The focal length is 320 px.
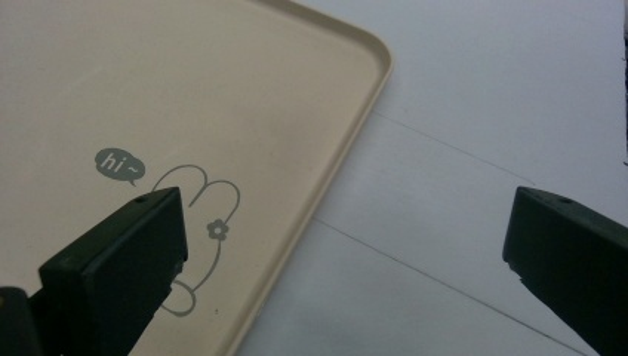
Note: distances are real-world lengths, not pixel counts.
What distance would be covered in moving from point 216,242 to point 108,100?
0.419ft

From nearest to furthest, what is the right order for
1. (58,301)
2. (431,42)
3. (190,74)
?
(58,301)
(190,74)
(431,42)

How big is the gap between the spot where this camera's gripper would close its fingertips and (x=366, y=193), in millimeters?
87

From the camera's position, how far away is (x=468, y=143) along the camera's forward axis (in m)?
0.218

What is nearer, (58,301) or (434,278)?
(58,301)

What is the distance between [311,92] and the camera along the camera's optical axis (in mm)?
224

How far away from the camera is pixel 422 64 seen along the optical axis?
248 millimetres

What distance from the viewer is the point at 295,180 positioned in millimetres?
195

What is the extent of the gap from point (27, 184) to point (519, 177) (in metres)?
0.299

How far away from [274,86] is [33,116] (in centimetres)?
15.5

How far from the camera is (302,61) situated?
236 mm

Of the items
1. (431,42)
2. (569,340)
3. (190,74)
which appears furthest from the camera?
(431,42)

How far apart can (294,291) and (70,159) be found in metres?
0.154

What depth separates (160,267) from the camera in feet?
0.256

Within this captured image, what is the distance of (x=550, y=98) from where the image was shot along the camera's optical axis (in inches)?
9.51

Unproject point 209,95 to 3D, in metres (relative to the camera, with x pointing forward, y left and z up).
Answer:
(0.219, 0.071, 0.056)

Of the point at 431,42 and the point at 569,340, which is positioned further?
the point at 431,42

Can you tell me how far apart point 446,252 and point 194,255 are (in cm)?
14.0

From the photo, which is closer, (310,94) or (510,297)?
(510,297)

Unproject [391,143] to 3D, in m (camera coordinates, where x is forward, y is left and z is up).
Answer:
(0.214, -0.052, 0.023)

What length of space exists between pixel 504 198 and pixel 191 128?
0.669ft

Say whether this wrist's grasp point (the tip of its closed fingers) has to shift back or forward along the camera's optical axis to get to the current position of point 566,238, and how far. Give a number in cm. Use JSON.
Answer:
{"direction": "back", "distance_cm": 4.2}

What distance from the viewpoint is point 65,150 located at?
194 millimetres

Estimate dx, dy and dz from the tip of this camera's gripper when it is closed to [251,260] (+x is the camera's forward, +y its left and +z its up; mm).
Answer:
(61, 42, -38)

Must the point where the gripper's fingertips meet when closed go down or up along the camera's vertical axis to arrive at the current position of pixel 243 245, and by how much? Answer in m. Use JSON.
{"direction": "down", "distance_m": 0.031}

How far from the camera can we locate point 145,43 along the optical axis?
24.0 cm

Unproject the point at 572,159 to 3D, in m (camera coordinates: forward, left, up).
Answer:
(0.219, -0.177, 0.012)
